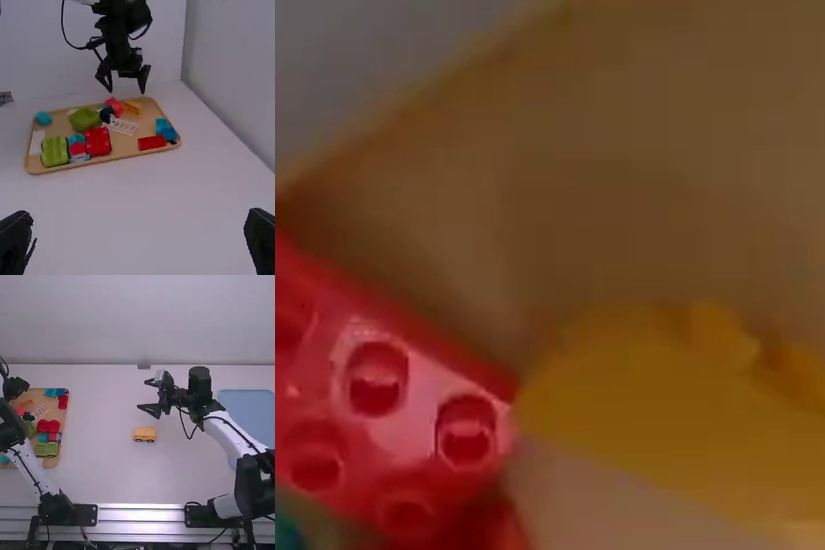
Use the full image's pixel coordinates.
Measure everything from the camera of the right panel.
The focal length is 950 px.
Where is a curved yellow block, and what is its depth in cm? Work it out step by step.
Position in the image: (716, 430)
Edges: (709, 511), (782, 339)
Apparent span = sqrt((782 - 709)^2 + (511 - 339)^2) = 187 px
Physical span: about 2.9 cm
Distance from the camera = focal length * physical span / apparent span = 950 * 2.9 / 187 = 14.7 cm
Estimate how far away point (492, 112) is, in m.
0.153
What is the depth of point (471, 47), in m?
0.146
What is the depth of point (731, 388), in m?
0.134
